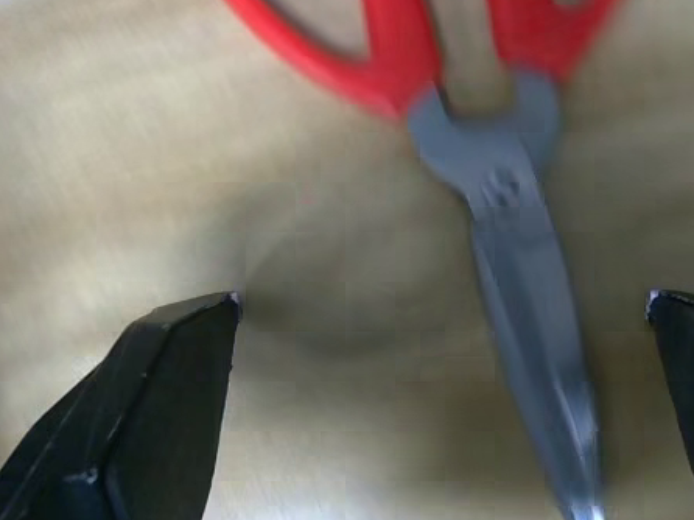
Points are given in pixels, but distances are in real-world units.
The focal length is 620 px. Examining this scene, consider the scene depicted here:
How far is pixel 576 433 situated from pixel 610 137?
0.050 metres

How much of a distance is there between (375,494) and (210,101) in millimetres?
75

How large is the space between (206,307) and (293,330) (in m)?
0.021

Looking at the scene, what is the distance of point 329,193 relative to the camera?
10.8cm

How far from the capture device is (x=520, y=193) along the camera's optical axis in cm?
10.1

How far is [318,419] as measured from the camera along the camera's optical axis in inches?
4.18

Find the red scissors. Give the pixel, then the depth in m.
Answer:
[498,151], 0.102 m

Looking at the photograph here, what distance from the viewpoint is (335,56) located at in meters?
0.109

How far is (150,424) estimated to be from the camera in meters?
0.071

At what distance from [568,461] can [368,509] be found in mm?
35

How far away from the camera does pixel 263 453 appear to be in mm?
107

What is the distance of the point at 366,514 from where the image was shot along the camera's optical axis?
10.4cm

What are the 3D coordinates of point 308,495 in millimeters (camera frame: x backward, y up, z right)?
(-106, -40, -6)

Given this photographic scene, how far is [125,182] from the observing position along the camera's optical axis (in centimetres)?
11.3

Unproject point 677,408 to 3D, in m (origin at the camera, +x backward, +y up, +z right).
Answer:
(-0.094, -0.024, 0.053)
